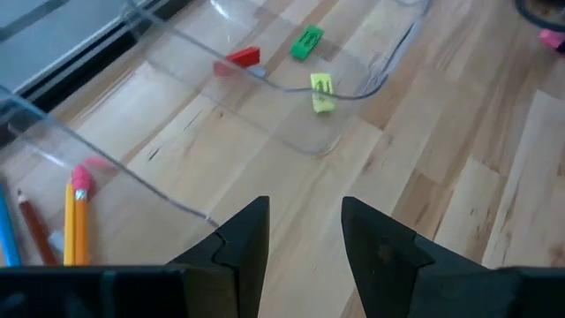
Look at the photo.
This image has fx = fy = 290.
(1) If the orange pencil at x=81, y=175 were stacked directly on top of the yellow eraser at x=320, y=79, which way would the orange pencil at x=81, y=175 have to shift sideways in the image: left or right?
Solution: right
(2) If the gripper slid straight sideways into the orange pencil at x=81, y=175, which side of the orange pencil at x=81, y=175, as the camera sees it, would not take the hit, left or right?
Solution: left
